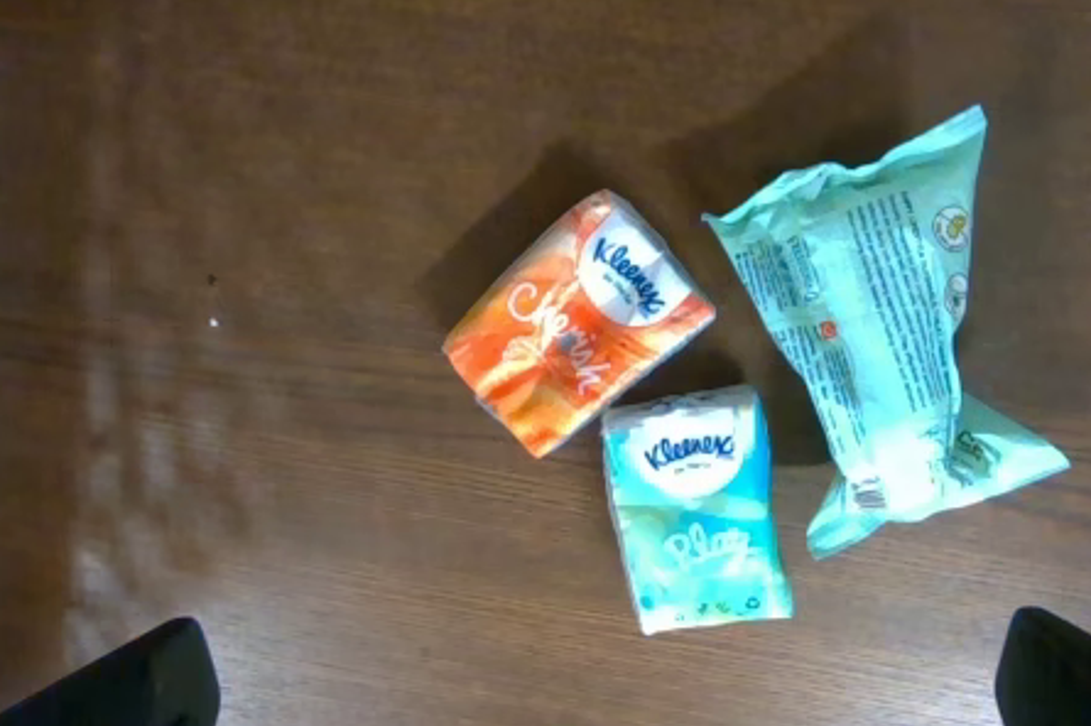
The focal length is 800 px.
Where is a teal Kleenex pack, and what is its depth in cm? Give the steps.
Pixel: (685, 440)
Opposite edges: (678, 398), (711, 624)
Apparent span = sqrt((711 - 678)**2 + (624 - 398)**2) = 228 px
Physical span ~ 7.5 cm
Depth = focal length * physical span / apparent span = 800 * 7.5 / 228 = 26.3 cm
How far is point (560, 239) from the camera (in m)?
0.250
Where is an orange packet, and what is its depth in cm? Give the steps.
Pixel: (592, 310)
Opposite edges: (478, 396), (665, 245)
Apparent span = sqrt((665 - 478)**2 + (396 - 245)**2) = 240 px
Physical span ~ 7.7 cm
Depth = focal length * physical span / apparent span = 800 * 7.7 / 240 = 25.7 cm
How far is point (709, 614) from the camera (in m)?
0.261
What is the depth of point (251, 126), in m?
0.273
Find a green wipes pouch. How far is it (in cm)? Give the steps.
Pixel: (847, 241)
Opposite edges: (844, 167), (953, 506)
Apparent span = sqrt((953 - 844)**2 + (506 - 167)**2) = 356 px
Physical span ~ 10.3 cm
Depth = focal length * physical span / apparent span = 800 * 10.3 / 356 = 23.1 cm
